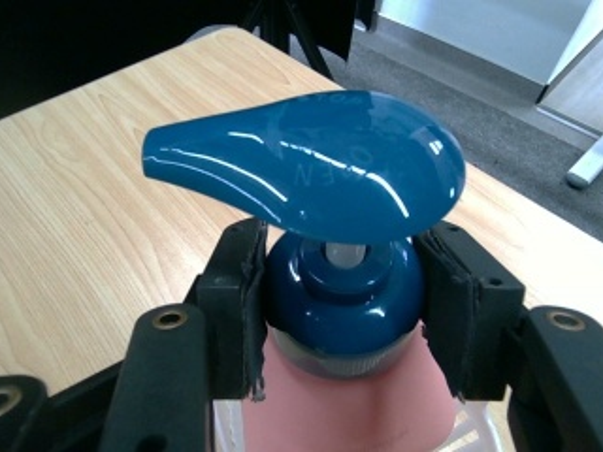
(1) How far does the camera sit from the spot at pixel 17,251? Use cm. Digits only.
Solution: 31.5
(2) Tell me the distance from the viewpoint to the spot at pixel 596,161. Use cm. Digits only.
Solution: 121.0
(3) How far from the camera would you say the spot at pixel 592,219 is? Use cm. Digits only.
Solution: 113.4
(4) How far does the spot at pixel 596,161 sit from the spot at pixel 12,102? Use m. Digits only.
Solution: 1.652
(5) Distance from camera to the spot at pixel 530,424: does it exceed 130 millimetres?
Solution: no
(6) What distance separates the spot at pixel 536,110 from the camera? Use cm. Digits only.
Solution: 141.4
